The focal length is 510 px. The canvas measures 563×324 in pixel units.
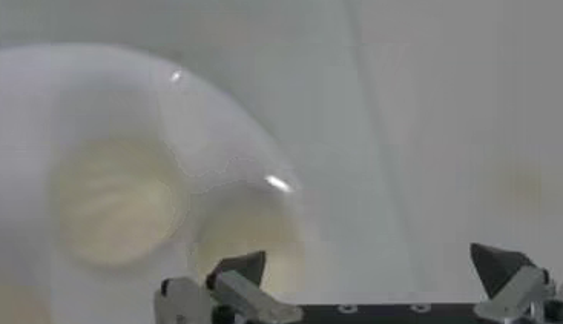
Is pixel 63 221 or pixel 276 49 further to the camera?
pixel 276 49

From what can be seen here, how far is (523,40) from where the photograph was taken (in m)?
0.45

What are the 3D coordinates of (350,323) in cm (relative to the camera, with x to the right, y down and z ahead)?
(2.2, 5.0, 15.8)

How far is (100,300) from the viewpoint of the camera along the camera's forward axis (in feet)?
1.05

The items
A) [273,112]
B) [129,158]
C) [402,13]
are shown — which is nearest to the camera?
[129,158]

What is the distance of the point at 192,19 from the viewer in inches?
17.01

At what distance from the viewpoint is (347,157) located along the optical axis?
52.4cm

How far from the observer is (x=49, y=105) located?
0.32 metres

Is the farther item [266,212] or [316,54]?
[316,54]

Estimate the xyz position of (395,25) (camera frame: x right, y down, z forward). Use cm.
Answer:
(12.5, -15.1, 54.1)

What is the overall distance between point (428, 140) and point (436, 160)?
0.02 meters

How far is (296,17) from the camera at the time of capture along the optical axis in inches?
20.82

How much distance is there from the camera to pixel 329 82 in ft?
1.76

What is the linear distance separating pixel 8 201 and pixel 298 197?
22.2cm

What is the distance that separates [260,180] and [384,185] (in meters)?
0.19

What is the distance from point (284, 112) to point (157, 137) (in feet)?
0.47

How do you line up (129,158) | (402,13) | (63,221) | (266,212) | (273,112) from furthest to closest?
(402,13) > (273,112) > (266,212) > (129,158) > (63,221)

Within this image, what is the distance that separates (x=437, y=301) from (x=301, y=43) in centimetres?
30.8

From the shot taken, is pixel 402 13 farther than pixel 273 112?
Yes

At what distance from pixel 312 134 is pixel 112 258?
0.23m

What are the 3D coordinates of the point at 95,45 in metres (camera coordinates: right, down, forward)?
(-0.121, -0.078, 0.350)

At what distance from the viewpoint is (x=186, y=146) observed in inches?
14.98

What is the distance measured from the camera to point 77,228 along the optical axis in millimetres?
322
